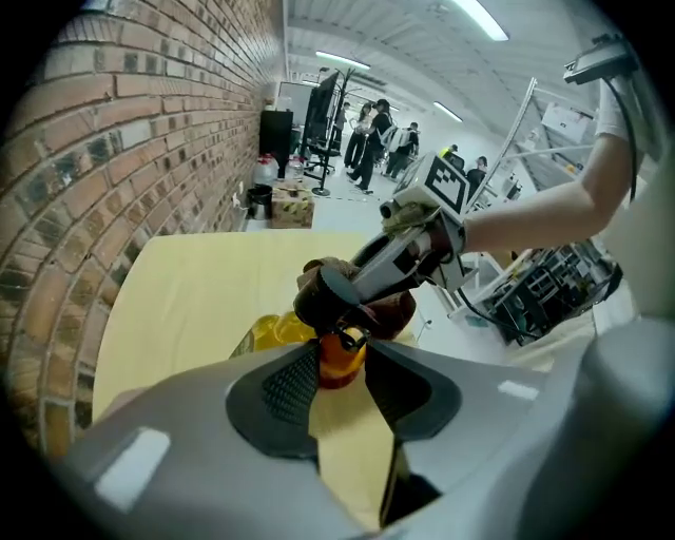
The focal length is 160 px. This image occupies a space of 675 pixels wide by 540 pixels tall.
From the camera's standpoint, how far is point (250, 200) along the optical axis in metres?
1.413

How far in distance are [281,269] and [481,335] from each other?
72.22 inches

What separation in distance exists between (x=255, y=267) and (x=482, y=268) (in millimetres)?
2099

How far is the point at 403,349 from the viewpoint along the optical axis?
0.293ft

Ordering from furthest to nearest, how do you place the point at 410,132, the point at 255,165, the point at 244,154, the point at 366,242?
the point at 410,132
the point at 255,165
the point at 244,154
the point at 366,242

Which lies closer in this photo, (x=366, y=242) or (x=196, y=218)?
(x=366, y=242)

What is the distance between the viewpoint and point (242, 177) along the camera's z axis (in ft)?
3.821

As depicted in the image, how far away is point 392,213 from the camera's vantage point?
18.8 cm

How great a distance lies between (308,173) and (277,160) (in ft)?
2.458

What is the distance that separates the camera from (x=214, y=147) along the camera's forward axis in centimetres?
58.3

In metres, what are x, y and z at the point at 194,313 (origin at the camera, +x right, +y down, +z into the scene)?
(-0.241, 0.082, 0.205)

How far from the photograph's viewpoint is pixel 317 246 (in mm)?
378

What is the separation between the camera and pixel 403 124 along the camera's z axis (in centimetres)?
283.6

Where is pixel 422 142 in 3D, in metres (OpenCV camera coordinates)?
(1.997, -2.944, 3.054)

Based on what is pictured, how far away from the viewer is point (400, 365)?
7.5cm

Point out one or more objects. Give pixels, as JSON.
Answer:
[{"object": "yellow bottle", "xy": [271, 332]}]

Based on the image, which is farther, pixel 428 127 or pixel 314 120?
pixel 428 127

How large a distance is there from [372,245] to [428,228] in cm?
7.5
